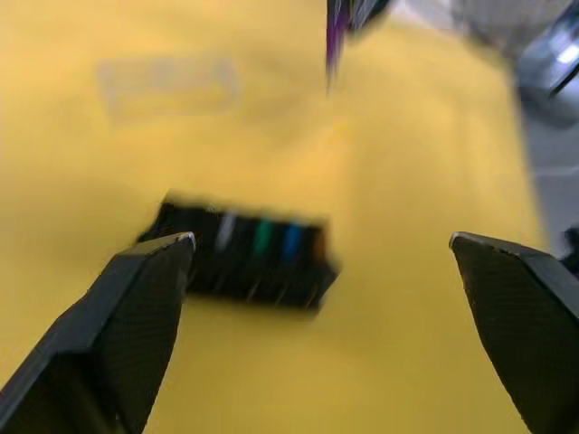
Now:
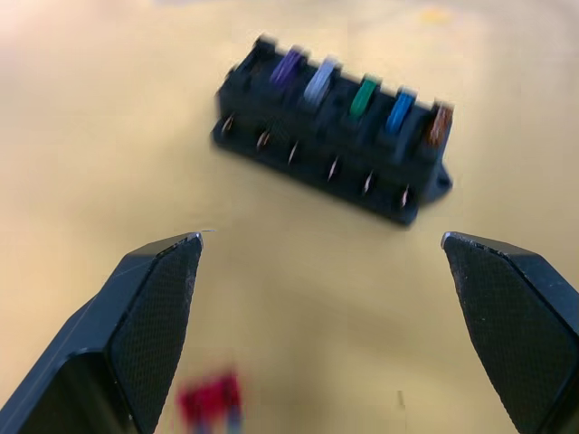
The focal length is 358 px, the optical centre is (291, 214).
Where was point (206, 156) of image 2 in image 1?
hidden
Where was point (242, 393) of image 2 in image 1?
out of view
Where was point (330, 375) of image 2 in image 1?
out of view
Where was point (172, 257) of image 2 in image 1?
on the gripper
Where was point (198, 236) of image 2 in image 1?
on the gripper
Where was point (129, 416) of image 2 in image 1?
on the gripper
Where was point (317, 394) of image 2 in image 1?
out of view
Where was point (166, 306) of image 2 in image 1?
on the gripper
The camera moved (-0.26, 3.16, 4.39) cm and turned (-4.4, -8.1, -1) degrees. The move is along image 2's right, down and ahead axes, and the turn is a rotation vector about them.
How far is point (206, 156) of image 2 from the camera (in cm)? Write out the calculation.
Match in image 1: hidden, so can't triangulate
Estimated depth: about 16.9 cm
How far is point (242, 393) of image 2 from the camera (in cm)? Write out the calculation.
Match in image 1: out of view, so can't triangulate
Estimated depth: about 11.3 cm
